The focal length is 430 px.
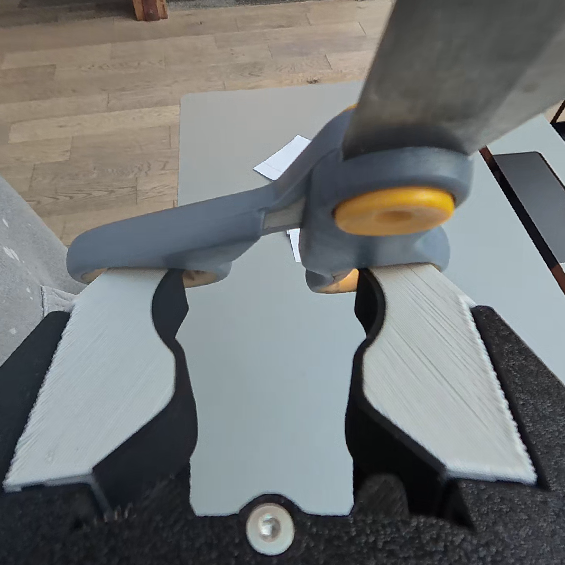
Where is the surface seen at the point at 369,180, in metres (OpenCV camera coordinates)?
(0.015, -0.018, 0.072)

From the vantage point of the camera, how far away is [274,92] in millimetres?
913

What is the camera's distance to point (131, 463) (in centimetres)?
6.7

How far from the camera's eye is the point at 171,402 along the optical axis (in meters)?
0.072

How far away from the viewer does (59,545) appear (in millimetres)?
52

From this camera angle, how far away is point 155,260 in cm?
9.9

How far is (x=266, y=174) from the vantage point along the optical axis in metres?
0.775

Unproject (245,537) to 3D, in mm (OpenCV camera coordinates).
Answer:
(-5, 30, 53)

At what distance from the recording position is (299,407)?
21.71 inches

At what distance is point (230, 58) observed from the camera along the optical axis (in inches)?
91.80

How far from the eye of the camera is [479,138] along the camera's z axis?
2.70 inches

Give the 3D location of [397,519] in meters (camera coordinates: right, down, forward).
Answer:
(0.014, 0.029, 0.055)
